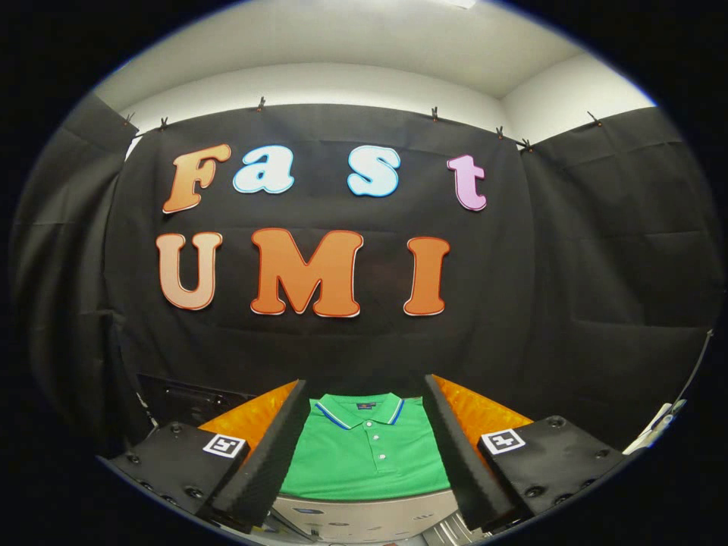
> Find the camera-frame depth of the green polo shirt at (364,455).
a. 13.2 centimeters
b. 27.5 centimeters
b
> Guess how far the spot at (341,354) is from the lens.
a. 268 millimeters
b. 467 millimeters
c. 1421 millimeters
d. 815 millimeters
d
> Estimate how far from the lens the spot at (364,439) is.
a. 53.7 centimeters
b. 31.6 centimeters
b
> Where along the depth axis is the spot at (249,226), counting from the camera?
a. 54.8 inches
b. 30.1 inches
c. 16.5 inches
b
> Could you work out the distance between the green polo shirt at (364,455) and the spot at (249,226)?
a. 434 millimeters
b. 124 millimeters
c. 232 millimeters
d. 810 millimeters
d
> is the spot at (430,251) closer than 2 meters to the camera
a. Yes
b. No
a
